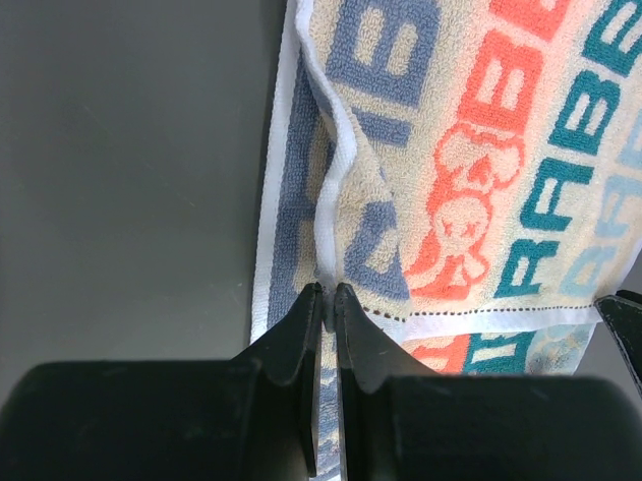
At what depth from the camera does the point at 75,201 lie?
4.80 inches

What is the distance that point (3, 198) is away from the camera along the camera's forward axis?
0.114 meters

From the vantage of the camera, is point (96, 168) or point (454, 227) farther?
point (454, 227)

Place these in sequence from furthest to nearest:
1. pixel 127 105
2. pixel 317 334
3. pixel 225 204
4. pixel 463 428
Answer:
pixel 225 204
pixel 127 105
pixel 317 334
pixel 463 428

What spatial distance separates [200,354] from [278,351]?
8.9cm

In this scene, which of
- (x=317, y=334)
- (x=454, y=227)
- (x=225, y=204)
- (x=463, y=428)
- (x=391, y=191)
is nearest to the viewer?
(x=463, y=428)

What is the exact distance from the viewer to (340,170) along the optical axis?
139 millimetres

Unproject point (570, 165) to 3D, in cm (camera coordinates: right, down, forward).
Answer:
(12.8, -3.9, 20.0)

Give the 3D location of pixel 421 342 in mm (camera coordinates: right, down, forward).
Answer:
(53, 54, 208)

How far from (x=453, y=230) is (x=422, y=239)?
0.056 feet

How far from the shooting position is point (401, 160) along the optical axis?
0.158m

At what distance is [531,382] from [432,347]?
19.1 cm

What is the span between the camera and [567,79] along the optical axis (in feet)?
0.579

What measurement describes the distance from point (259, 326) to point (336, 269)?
4.2 centimetres

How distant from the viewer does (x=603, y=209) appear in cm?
22.7

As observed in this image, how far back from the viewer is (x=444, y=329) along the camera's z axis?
211 mm

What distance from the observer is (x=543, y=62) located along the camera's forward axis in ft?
0.556

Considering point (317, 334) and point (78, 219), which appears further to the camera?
point (78, 219)

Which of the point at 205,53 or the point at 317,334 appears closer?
the point at 317,334

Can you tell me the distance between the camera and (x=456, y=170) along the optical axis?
0.171 m

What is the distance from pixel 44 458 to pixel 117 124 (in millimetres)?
110

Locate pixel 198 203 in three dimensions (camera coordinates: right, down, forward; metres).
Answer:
(-0.042, -0.013, 0.138)

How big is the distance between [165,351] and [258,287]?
0.043m
